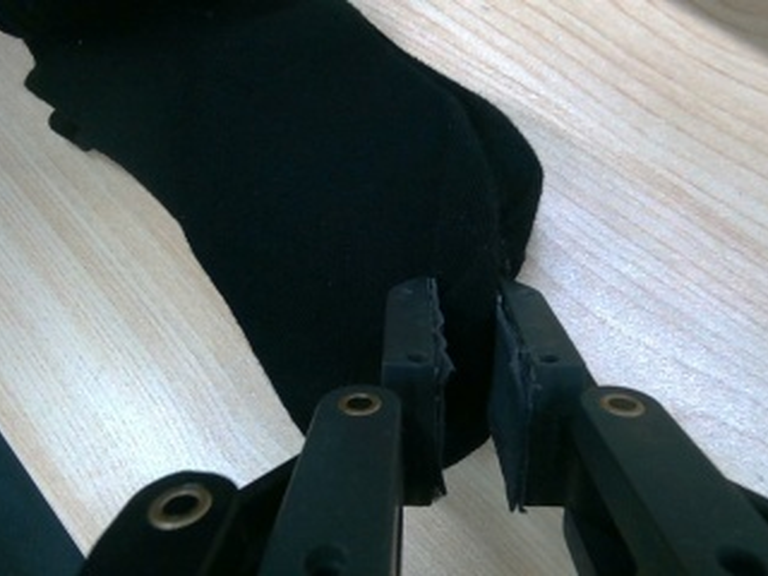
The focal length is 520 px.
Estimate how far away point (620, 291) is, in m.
0.127
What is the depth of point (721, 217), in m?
0.126
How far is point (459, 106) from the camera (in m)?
0.122
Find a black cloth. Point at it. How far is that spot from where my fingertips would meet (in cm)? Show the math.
Where the fingertips would meet: pixel (457, 318), depth ≈ 11.2 cm
Black cloth: pixel (344, 178), depth ≈ 13.2 cm
Forward = object depth - fingertip depth = 13.2 - 11.2 = 2.0 cm
Right of the fingertips ≈ -2.7 cm
Down from the fingertips ≈ -3.4 cm
Total distance = √(forward² + right² + down²) = √(2.0² + (-2.7)² + (-3.4)²) = 4.8 cm
